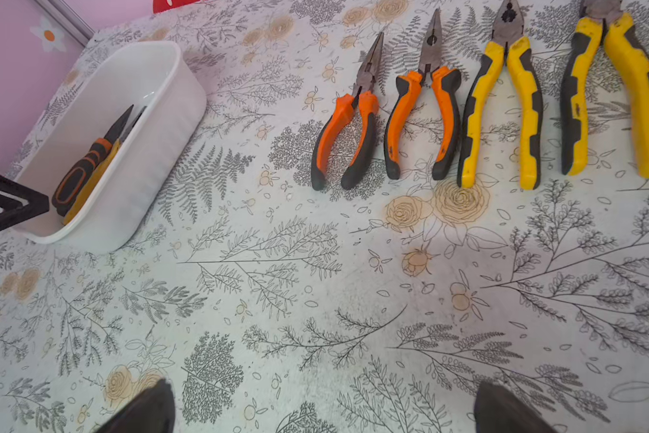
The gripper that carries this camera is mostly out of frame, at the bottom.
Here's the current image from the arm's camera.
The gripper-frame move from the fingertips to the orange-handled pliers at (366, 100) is four centimetres right, five centimetres up and twenty-four centimetres forward.
